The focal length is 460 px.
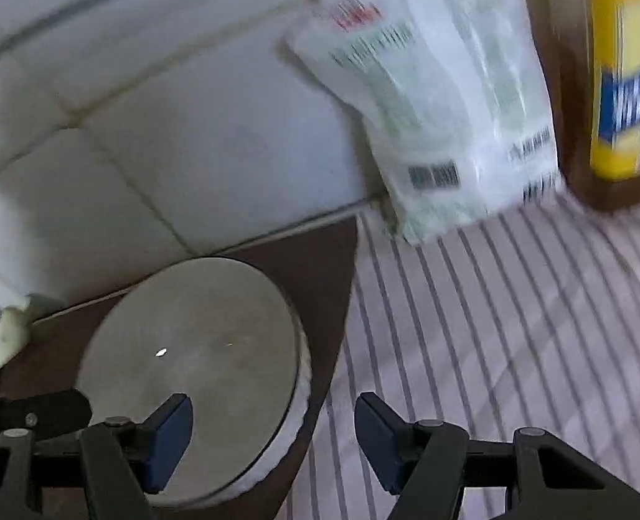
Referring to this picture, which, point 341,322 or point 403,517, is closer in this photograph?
point 403,517

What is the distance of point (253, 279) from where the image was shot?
20.4cm

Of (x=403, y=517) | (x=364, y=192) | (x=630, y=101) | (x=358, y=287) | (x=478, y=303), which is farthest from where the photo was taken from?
(x=364, y=192)

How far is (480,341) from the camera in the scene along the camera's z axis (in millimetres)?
203

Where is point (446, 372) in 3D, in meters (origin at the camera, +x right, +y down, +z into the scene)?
(0.057, 0.049, 0.200)

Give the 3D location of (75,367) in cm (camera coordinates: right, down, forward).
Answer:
(-16.5, 7.1, 27.9)

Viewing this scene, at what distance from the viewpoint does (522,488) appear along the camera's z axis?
66 mm

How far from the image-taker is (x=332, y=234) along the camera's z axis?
0.889 feet

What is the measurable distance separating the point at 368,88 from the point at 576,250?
0.128 metres

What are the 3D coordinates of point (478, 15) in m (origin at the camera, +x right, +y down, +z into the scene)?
(0.073, -0.110, 0.180)

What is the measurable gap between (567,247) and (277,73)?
16.6 cm

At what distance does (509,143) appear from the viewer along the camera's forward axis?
0.200 meters

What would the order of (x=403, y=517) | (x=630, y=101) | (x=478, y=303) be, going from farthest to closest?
(x=478, y=303) > (x=630, y=101) > (x=403, y=517)

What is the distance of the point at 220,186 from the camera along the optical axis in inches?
10.37

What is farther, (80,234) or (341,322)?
(80,234)

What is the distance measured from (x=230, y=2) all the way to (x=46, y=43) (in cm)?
8.9

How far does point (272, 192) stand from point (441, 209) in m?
0.101

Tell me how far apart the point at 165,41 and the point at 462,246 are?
177mm

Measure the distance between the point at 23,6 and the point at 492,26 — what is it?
0.691 ft

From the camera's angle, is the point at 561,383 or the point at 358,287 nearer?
the point at 561,383

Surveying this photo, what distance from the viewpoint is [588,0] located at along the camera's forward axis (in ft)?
0.454

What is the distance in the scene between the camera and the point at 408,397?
200 millimetres

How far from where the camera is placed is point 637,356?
17.1cm
